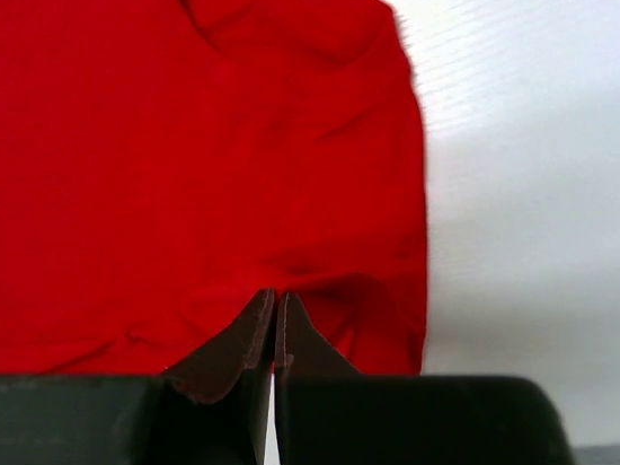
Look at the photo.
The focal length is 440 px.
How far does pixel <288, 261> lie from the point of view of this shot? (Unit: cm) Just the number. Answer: 27.3
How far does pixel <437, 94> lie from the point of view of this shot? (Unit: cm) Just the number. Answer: 23.8
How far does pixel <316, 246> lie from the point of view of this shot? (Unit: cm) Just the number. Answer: 26.7
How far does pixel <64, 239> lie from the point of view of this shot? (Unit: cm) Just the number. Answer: 32.2
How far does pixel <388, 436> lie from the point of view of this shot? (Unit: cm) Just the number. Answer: 3.2
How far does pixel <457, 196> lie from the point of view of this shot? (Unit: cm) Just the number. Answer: 24.3
